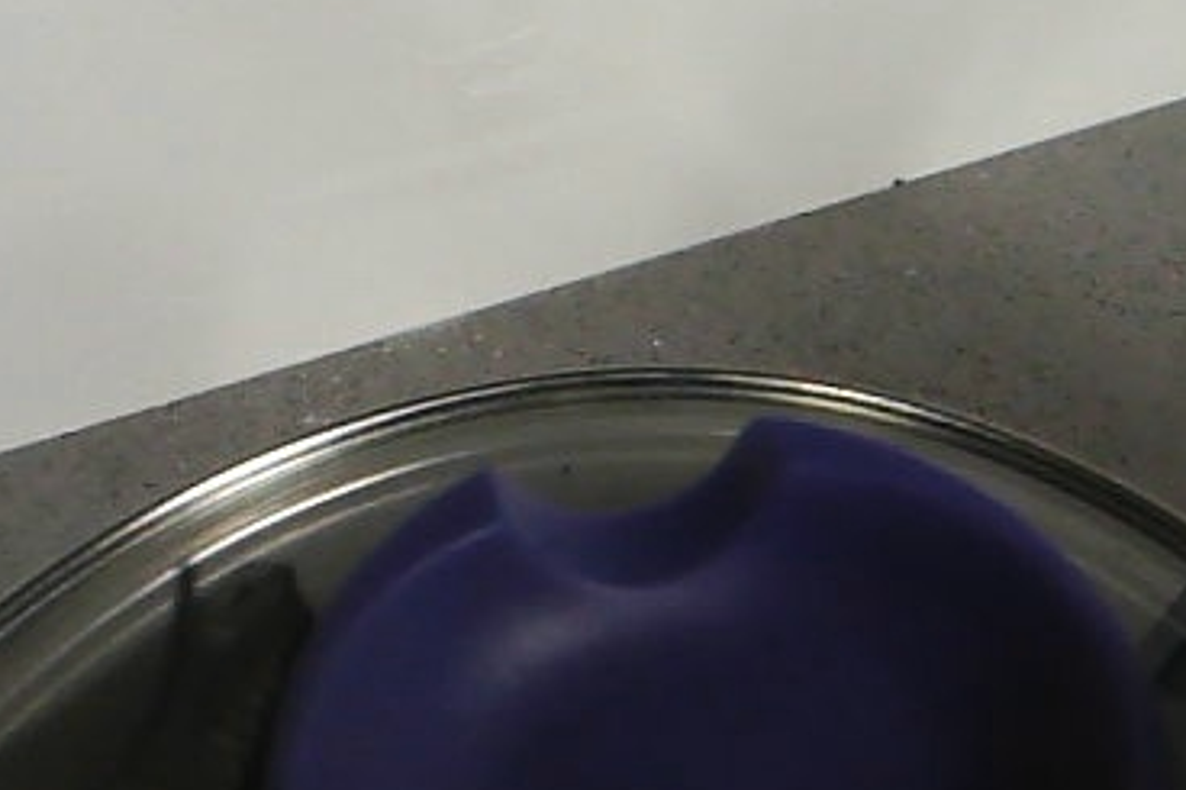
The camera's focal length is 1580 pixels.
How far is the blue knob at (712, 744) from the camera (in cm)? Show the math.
Actual span ≈ 5.6 cm
Opposite edges: (278, 744), (1161, 744)
Apparent span = 1161 − 278 = 883 px
Distance = focal length × actual span / apparent span = 1580 × 5.6 / 883 = 10.0 cm
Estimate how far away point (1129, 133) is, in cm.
55.2
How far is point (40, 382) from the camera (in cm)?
37.4
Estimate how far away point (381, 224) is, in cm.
40.4
